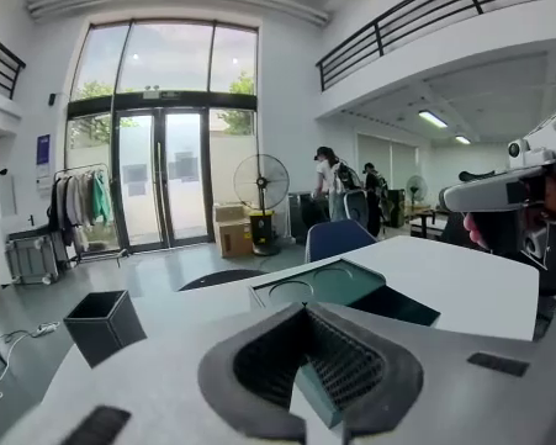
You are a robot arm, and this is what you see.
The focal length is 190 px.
Query: Depth reading at the spot at (189, 204) (centimeters)?
Result: About 324 cm.
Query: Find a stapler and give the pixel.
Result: I can't tell, because I don't see any stapler.
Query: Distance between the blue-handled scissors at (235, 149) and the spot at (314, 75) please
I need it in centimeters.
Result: I can't find the blue-handled scissors in this picture.
Query: Checking: how far is the spot at (221, 61) from my camera right now (centimeters)?
Result: Roughly 290 cm from the viewpoint.
